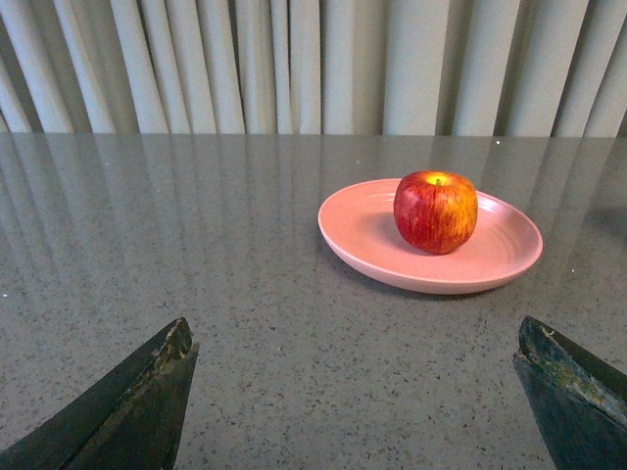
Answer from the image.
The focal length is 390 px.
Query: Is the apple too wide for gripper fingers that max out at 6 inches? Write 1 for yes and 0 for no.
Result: 0
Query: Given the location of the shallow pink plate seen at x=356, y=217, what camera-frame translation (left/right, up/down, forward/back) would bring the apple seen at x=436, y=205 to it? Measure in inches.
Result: 2.1 to the left, 0.2 down and 3.4 forward
